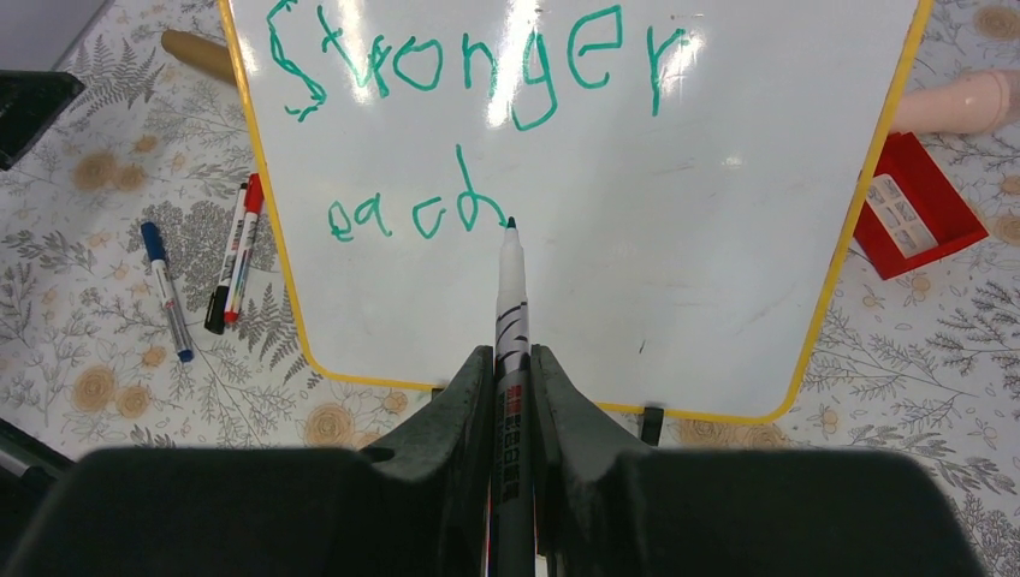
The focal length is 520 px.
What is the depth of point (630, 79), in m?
0.26
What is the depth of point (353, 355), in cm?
38.6
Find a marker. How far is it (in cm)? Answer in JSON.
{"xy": [150, 233], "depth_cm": 47.2}
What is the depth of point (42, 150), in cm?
52.2
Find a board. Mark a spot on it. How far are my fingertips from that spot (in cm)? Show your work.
Where the fingertips would meet: at (512, 358), depth ≈ 14.9 cm
Board: at (660, 125), depth ≈ 27.0 cm
Ahead = object depth - fingertip depth = 27.0 - 14.9 = 12.1 cm
Right of the fingertips ≈ 7.7 cm
Down from the fingertips ≈ -10.6 cm
Distance = sqrt(ahead^2 + right^2 + down^2) = sqrt(12.1^2 + 7.7^2 + (-10.6)^2) = 17.8 cm
